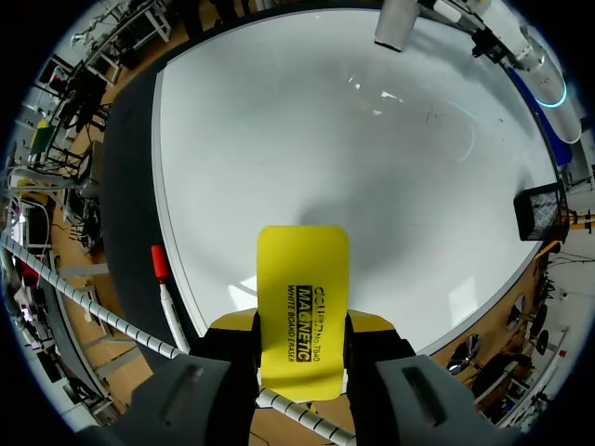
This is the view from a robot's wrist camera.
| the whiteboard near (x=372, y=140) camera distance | 17.9 centimeters. |
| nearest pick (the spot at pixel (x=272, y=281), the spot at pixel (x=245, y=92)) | The spot at pixel (x=272, y=281). |
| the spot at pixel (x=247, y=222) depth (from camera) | 18.1 centimeters. |
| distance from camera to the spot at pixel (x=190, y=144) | 19.0 centimeters. |
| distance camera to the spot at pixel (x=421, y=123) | 17.8 centimeters. |
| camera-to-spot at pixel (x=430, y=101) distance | 17.8 centimeters. |
